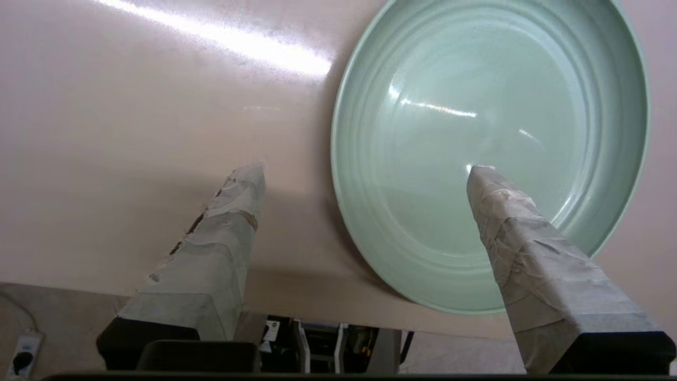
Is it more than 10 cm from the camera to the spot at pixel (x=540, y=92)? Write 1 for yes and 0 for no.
1
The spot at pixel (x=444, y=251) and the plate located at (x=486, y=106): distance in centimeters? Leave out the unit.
9.2
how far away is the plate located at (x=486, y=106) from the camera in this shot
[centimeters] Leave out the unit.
20.7
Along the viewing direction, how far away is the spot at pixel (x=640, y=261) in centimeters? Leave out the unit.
27.0
